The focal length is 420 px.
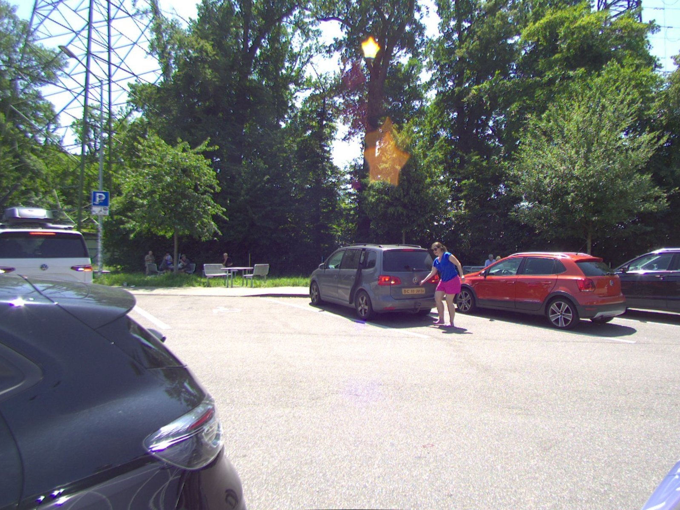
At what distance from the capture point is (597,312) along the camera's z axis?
7.76 metres

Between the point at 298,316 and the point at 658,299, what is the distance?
8016mm

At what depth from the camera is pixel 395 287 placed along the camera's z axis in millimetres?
8720

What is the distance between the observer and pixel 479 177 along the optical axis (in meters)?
24.6

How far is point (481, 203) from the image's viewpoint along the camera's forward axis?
2528 cm

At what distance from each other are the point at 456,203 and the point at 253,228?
13439mm

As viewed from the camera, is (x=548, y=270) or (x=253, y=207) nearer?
(x=548, y=270)

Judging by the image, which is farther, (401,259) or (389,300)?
(401,259)

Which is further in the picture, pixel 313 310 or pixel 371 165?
pixel 371 165

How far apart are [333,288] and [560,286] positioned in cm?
509

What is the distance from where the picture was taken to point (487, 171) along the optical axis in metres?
25.5

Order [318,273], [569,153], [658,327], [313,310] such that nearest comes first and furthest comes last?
1. [658,327]
2. [313,310]
3. [318,273]
4. [569,153]

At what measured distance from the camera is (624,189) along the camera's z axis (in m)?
15.2

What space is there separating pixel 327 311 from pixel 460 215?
16541 mm

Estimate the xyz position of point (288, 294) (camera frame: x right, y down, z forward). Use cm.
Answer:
(-162, 119, 1329)

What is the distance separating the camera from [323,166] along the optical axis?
86.2ft

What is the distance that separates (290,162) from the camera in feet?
92.9

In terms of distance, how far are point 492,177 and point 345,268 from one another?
19815mm

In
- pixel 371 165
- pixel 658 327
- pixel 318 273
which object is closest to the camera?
pixel 658 327

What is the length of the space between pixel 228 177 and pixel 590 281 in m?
24.1

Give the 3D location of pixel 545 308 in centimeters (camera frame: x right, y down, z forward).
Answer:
(419, 105, 848)

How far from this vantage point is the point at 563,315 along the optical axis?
8.06 meters

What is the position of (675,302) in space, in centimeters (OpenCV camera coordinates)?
(728, 99, 891)
